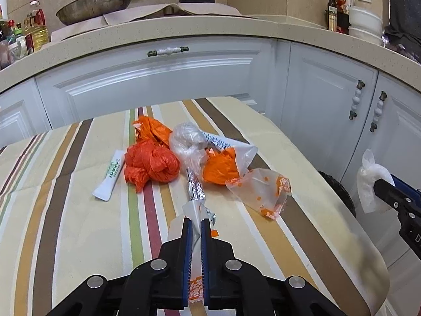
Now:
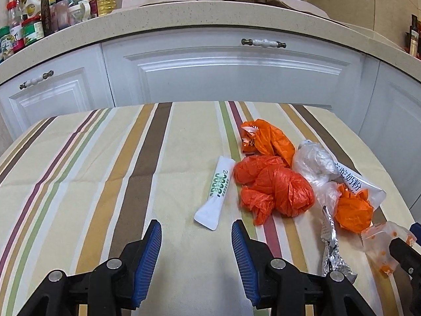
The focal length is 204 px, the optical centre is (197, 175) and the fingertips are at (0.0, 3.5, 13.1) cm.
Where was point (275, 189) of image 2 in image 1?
[143, 162]
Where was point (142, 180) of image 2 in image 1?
[64, 178]
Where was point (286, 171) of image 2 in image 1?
[151, 147]
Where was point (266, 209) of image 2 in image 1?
[140, 178]
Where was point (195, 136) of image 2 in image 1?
[104, 139]
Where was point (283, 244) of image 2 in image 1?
[158, 202]
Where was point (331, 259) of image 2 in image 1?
[185, 205]
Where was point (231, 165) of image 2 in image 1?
[123, 154]
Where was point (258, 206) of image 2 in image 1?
[133, 177]
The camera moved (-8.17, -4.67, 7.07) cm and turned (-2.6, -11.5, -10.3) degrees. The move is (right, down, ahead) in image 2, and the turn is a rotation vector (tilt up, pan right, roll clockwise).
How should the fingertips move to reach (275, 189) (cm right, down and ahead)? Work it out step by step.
In image 1: (143, 162)
Lens distortion: too large to triangulate
Depth ≈ 17.2 cm
Right of the camera ≈ 7.0 cm
Down from the camera ≈ 1.3 cm
Offset = (right, down, depth) - fingertips = (7.0, 1.3, 17.2) - (0.0, 3.5, 13.1) = (7.0, -2.2, 4.1) cm
If I closed now, would that point be between the fingertips? no
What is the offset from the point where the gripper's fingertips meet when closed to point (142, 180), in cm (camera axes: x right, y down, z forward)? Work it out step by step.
In image 1: (64, 178)
Lens distortion: too large to triangulate
Depth ≈ 23.6 cm
Right of the camera ≈ -6.6 cm
Down from the camera ≈ 0.6 cm
Offset = (right, down, depth) - fingertips = (-6.6, 0.6, 23.6) - (0.0, 3.5, 13.1) = (-6.6, -2.9, 10.5) cm
If I closed now, would that point be between the fingertips? no
